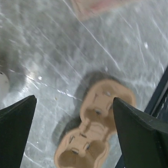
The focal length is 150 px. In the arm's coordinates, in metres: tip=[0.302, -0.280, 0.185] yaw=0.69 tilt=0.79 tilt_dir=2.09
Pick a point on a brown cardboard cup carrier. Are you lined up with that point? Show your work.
Brown cardboard cup carrier: at (93, 131)
Going straight down, the gripper lands at: (64, 82)
Offset right in the picture ~ 0.056 m
Offset up in the picture ~ -0.096 m
Picture right, in the arm's axes = (cos(yaw), sin(yaw)) = (cos(0.69), sin(0.69)) = (0.771, 0.637)
Picture up, in the arm's axes = (-sin(yaw), cos(yaw)) = (-0.637, 0.771)
Move = offset right * picture right + offset up * picture up = 0.056 * (0.771, 0.637) + (-0.096) * (-0.637, 0.771) = (0.104, -0.038) m
New position = tip + move = (0.302, -0.280) + (0.104, -0.038) = (0.406, -0.318) m
Length of the move = sqrt(0.104**2 + (-0.038)**2) = 0.111 m
Lined up (within 0.02 m)? 0.111 >= 0.02, so no
